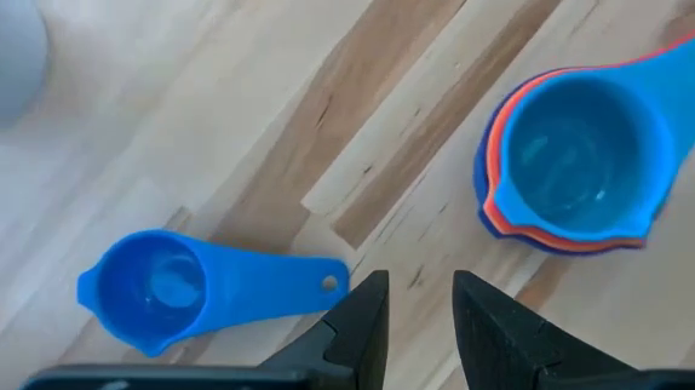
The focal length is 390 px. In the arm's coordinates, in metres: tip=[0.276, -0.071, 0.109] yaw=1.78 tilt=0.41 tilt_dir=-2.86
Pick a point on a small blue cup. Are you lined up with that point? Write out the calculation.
Small blue cup: at (182, 282)
Spot straight below the gripper: (414, 267)
Gap right in the picture ≈ -0.137 m
Gap up in the picture ≈ -0.010 m
Picture right, in the arm's axes = (cos(yaw), sin(yaw)) = (cos(1.78), sin(1.78)) = (-0.208, 0.978)
Picture up, in the arm's axes = (-sin(yaw), cos(yaw)) = (-0.978, -0.208)
Move = gap right * picture right + gap up * picture up = -0.137 * (-0.208, 0.978) + (-0.010) * (-0.978, -0.208) = (0.038, -0.132) m
Goal = tip + move = (0.276, -0.071) + (0.038, -0.132) = (0.314, -0.203) m
Length of the move = sqrt(0.038^2 + (-0.132)^2) = 0.137 m
Lined up (within 0.02 m)? 0.137 >= 0.02, so no
